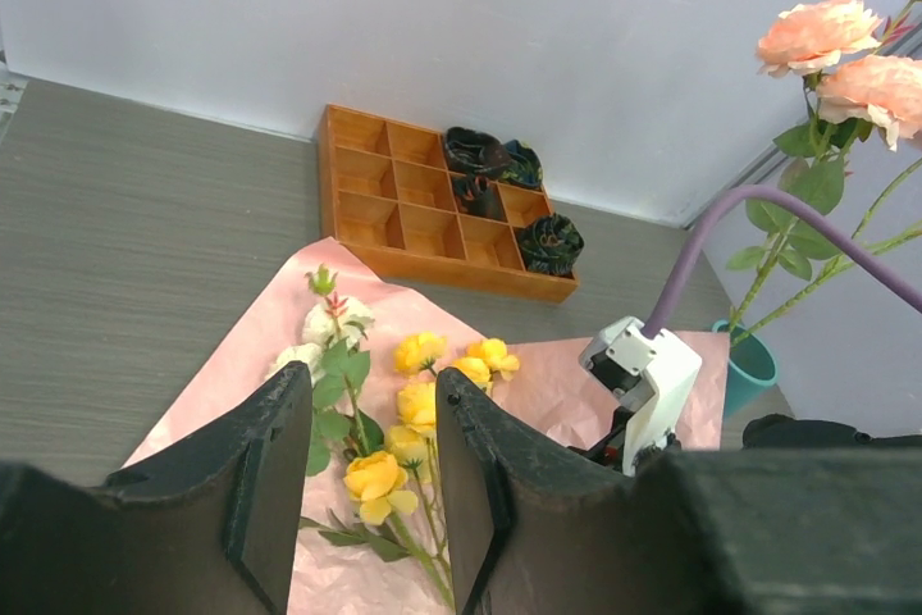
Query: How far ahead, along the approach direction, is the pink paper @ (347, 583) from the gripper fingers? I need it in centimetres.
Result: 4.1 centimetres
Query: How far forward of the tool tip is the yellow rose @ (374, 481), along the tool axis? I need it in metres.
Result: 0.112 metres
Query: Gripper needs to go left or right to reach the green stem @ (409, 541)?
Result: right
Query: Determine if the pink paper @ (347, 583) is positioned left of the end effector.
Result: yes
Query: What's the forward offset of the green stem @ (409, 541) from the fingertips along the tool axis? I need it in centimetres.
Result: 7.8 centimetres
